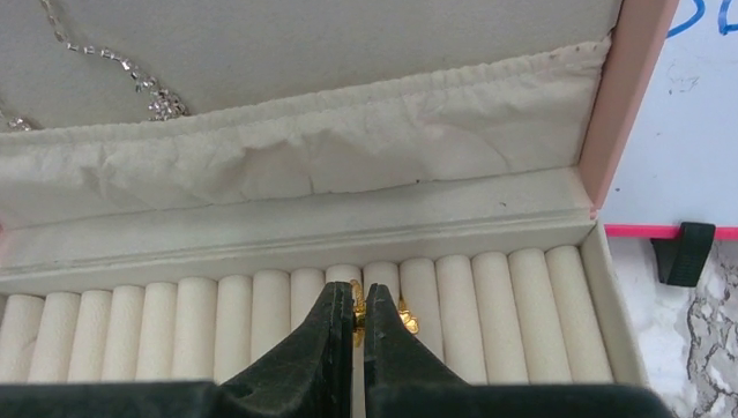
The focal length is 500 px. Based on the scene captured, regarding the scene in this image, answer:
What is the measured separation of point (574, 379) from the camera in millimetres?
158

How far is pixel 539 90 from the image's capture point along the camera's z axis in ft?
0.488

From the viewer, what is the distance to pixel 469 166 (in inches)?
6.72

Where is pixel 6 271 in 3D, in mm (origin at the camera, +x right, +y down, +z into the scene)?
(-135, 24, 187)

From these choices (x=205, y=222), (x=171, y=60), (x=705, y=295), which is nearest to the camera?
(x=171, y=60)

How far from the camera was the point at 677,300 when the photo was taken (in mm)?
230

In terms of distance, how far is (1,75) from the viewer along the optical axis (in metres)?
0.143

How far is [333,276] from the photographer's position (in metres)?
0.181

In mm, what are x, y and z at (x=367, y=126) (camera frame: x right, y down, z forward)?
(0, -25, 151)

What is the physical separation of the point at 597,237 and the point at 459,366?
6.2cm

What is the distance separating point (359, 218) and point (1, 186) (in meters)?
0.121

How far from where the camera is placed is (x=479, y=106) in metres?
0.150

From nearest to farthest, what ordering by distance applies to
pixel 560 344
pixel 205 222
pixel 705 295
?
pixel 560 344
pixel 205 222
pixel 705 295

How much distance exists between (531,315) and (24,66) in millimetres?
171

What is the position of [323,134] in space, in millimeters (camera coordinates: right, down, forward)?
(-13, -22, 151)

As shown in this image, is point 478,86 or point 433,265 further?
point 433,265

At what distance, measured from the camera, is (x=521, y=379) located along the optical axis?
0.525 feet

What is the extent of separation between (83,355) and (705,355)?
0.841 ft

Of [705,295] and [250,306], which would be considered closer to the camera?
[250,306]

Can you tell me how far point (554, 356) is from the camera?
161mm

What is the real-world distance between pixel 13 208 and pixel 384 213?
0.435ft

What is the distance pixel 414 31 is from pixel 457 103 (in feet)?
0.082

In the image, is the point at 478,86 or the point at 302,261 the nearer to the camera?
the point at 478,86
